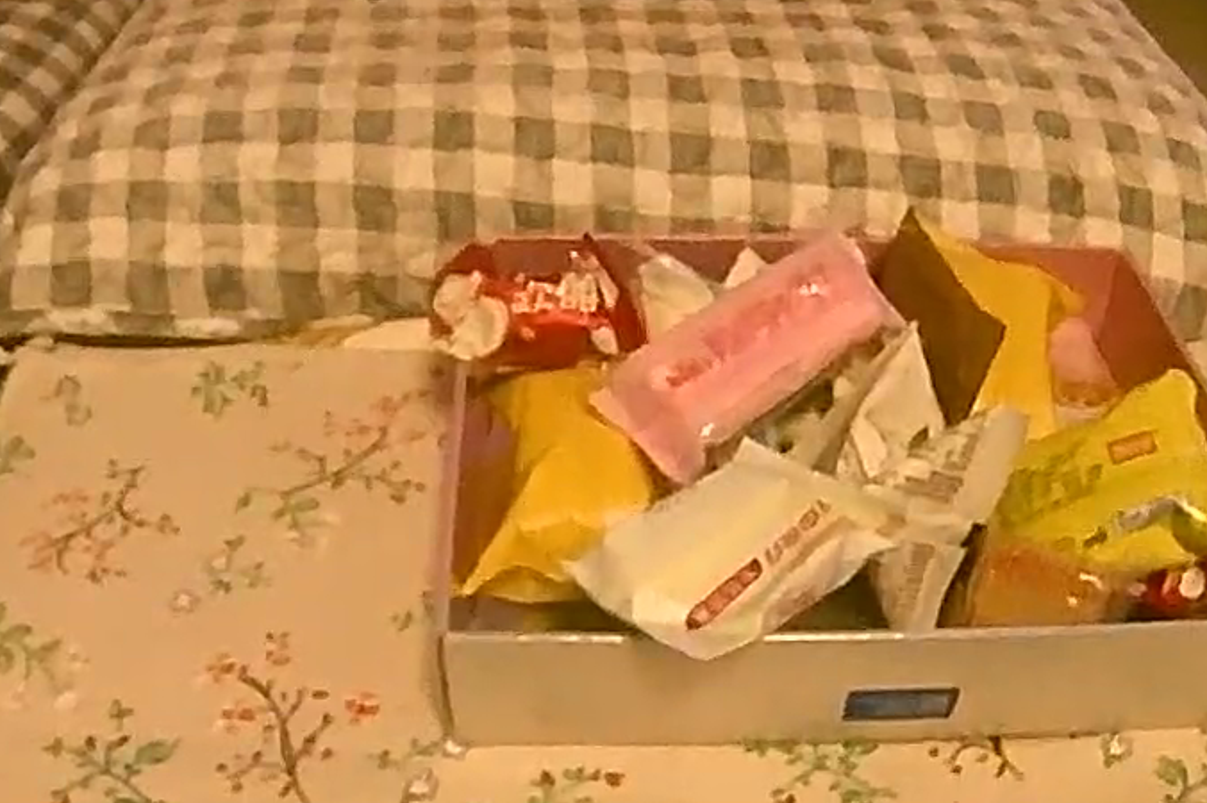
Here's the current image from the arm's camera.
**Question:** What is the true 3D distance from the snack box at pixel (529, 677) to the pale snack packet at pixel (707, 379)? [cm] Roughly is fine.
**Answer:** around 10 cm

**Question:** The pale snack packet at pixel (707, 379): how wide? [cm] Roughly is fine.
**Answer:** around 4 cm

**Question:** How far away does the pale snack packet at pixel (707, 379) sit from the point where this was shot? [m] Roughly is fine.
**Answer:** around 0.39 m

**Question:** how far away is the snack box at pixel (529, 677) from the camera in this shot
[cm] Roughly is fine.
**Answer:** around 35 cm

